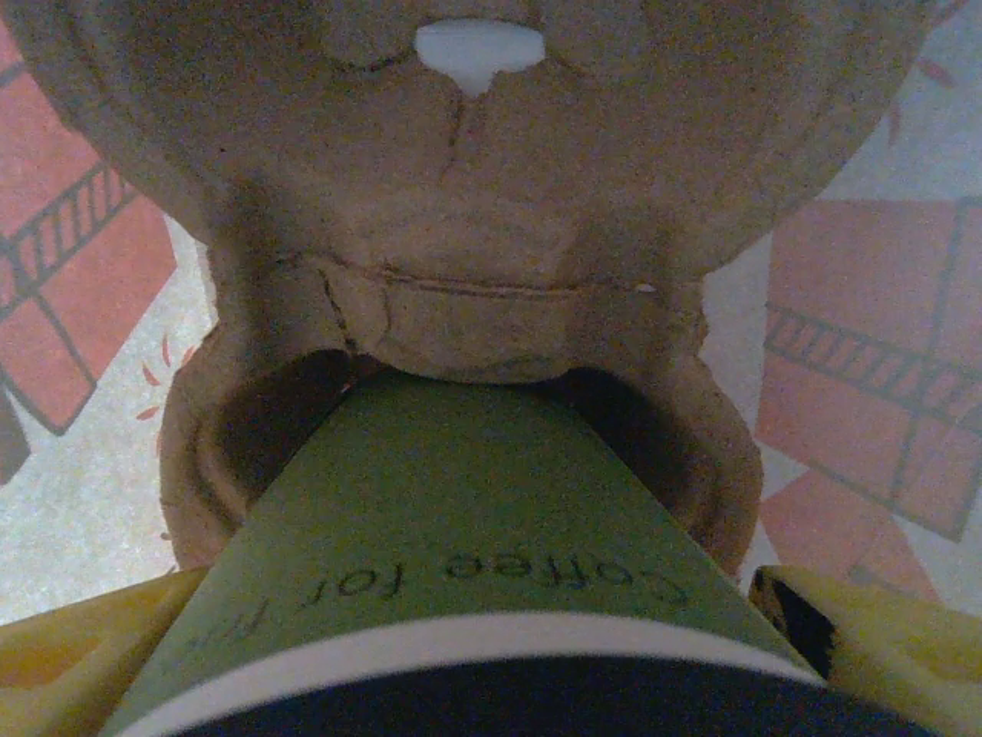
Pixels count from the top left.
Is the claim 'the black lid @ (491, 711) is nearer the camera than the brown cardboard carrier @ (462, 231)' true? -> yes
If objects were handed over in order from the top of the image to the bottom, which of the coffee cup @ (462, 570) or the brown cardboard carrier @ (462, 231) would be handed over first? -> the brown cardboard carrier
